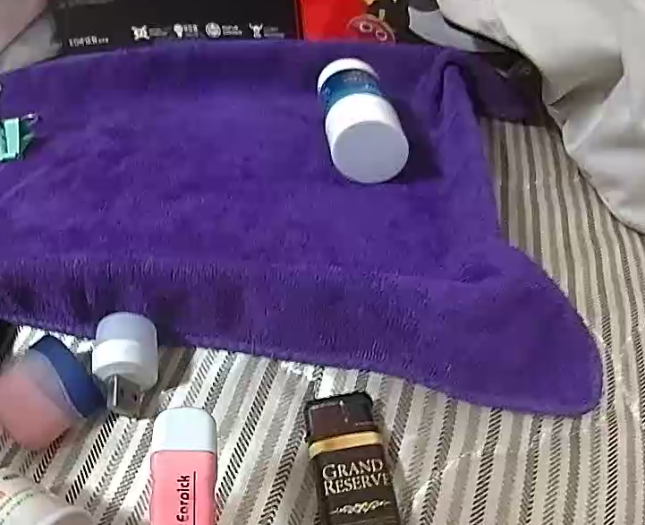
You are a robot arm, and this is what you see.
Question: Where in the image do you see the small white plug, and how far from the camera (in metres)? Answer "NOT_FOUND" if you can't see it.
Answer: 122,358, 0.169 metres

